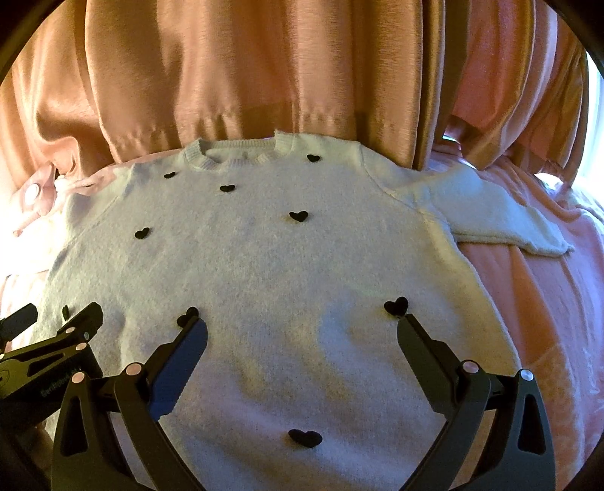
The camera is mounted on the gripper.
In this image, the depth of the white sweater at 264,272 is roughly 7 inches.
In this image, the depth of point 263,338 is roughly 6 inches.
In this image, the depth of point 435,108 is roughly 10 inches.
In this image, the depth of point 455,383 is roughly 2 inches.
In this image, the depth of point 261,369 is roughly 5 inches.
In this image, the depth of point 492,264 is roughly 8 inches.
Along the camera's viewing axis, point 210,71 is 11 inches out.
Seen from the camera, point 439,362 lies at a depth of 3 inches.
